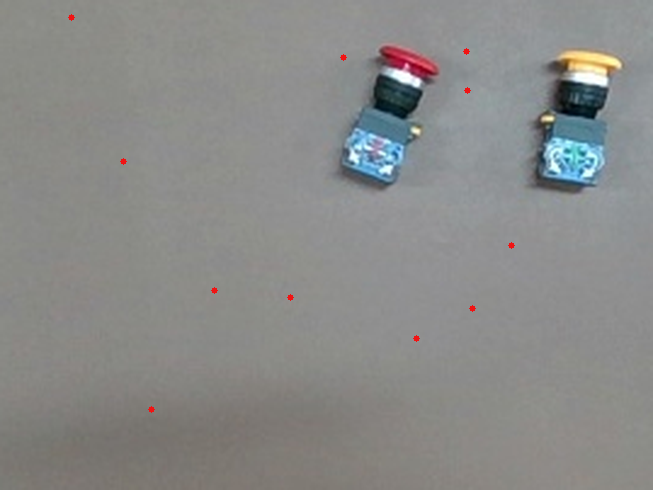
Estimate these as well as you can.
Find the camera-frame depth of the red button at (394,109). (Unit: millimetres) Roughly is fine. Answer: 584 mm
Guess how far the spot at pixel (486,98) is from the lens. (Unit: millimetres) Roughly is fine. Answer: 599 mm
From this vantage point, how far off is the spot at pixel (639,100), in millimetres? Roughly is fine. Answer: 594 mm
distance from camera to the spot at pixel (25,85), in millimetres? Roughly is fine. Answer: 616 mm
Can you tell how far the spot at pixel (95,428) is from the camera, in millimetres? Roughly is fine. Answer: 616 mm
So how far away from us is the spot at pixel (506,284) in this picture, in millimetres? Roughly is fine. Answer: 600 mm
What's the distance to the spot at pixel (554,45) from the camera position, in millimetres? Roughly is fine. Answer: 597 mm
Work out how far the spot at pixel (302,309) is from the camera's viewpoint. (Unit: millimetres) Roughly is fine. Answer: 608 mm
